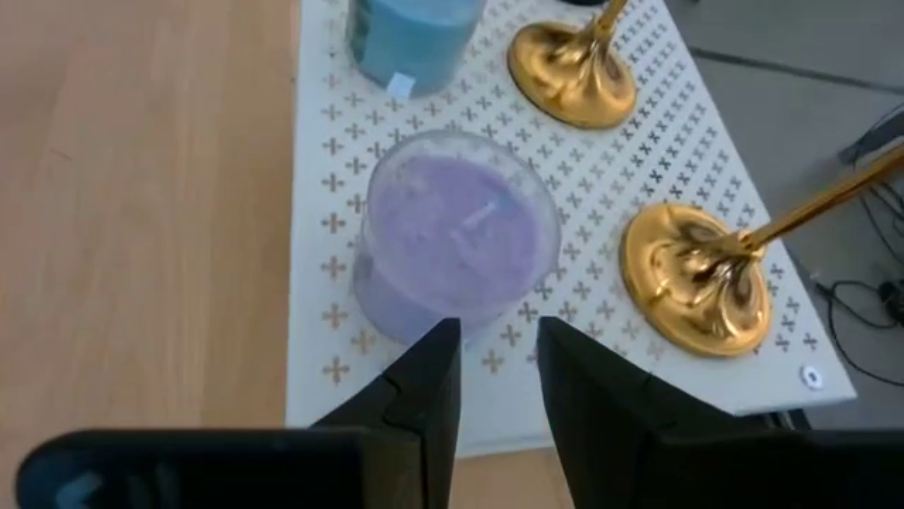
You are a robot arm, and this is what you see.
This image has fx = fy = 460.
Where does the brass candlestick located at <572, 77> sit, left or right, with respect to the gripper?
The brass candlestick located at <572, 77>? right.
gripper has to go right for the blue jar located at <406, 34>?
nope
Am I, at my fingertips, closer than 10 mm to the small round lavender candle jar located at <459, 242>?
nope
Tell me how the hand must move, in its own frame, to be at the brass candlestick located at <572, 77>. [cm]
Move the gripper 4.3 cm right, 6.0 cm up and 12.5 cm forward.
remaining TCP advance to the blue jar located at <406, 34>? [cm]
Something like 8.1 cm.
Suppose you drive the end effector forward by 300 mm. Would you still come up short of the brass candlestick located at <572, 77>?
nope
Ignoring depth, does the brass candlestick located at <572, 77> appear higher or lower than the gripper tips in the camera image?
The brass candlestick located at <572, 77> is higher in the camera image.
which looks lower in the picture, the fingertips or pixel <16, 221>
In the picture, the fingertips appear lower than pixel <16, 221>.
